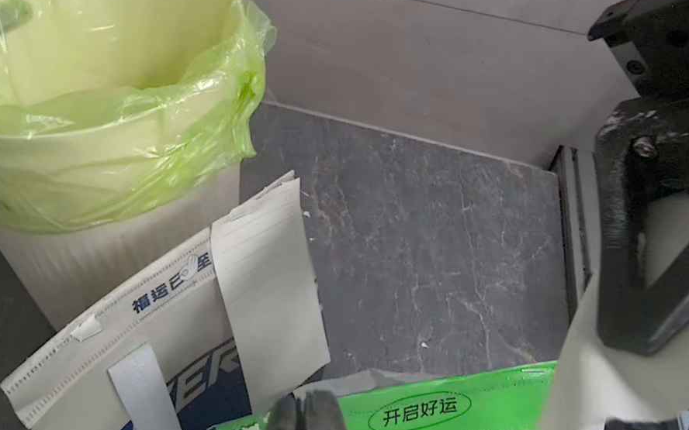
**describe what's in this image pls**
A wrist-camera view of a bin with a yellow-green liner, a torn white and blue package and a green package with Chinese text, all on a dark marbled floor by a pale wall.

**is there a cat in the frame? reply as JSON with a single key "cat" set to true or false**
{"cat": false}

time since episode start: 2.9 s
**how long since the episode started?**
It's been 2.9 s since the episode started.

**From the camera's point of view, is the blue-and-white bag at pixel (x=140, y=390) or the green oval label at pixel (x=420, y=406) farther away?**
blue-and-white bag

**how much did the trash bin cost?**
can't tell from a photo

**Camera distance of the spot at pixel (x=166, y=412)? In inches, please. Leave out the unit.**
12.6

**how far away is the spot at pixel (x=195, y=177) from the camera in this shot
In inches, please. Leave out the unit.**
15.1

